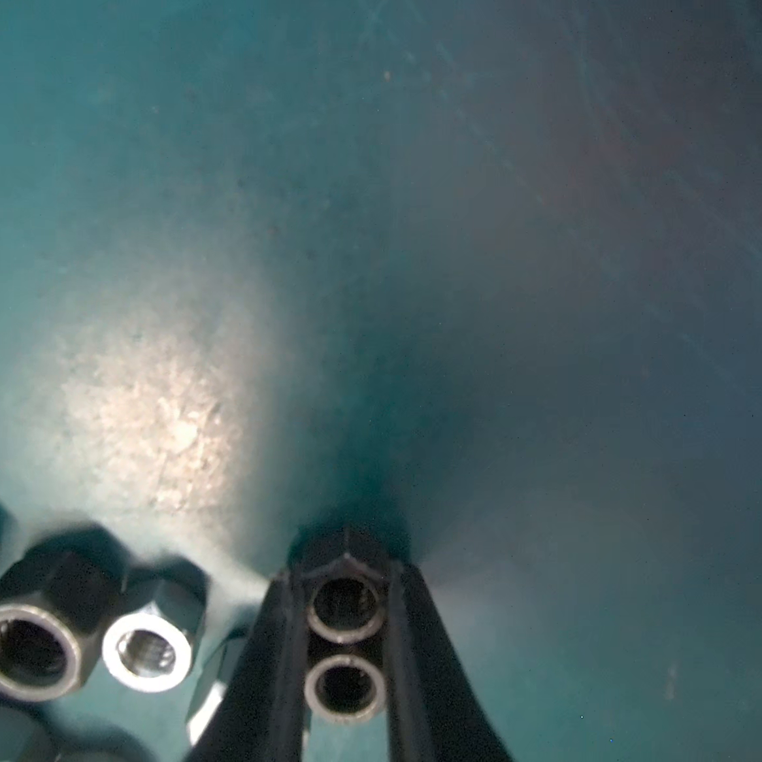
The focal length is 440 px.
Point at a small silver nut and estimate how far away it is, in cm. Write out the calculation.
Location: (151, 638)
Edges: (118, 617), (192, 656)
Span in the image = sqrt((192 - 118)^2 + (656 - 617)^2) = 84 px
Real span ≈ 1.7 cm
Distance from the camera = focal length * real span / span in the image = 440 * 1.7 / 84 = 8.9 cm
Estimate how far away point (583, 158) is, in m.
0.07
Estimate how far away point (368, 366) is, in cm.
8.3
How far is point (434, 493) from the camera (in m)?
0.09
